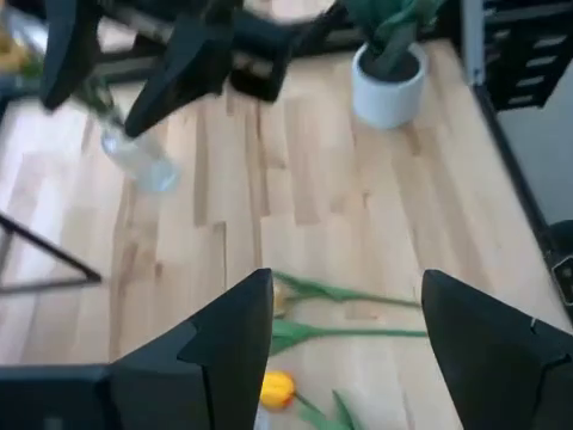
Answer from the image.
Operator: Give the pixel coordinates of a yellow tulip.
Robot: (276, 388)
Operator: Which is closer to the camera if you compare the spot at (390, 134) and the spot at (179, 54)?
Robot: the spot at (179, 54)
